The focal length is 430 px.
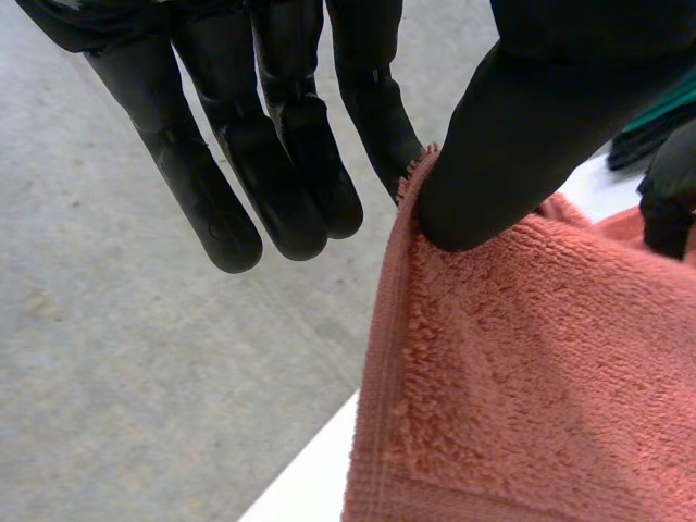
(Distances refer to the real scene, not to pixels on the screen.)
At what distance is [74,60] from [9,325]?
39.0 centimetres

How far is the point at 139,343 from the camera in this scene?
59.8 cm

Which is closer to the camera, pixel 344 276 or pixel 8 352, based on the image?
pixel 8 352

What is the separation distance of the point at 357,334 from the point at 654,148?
0.52m

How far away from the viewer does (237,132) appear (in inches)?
5.14

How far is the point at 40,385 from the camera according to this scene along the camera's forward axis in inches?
21.51

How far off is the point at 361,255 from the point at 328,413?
27.1 cm

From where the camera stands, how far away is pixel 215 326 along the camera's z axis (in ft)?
2.10

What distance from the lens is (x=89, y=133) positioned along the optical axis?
615mm

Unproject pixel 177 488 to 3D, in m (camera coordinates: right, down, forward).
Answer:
(-0.237, 0.311, 0.587)

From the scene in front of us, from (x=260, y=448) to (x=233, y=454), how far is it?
40 millimetres

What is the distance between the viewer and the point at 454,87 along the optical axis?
2.947ft

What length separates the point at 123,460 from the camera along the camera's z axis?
568 millimetres

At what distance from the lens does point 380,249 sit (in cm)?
77.0

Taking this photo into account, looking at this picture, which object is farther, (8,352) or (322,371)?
(322,371)

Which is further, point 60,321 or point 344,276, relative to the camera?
point 344,276

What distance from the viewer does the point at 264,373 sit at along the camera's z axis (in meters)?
0.66

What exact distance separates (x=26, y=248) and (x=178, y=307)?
0.682 ft

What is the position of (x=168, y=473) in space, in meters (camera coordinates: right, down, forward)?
(-0.250, 0.289, 0.585)

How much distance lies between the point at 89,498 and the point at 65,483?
0.04 m

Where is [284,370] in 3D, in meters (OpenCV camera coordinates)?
(-0.102, 0.166, 0.670)
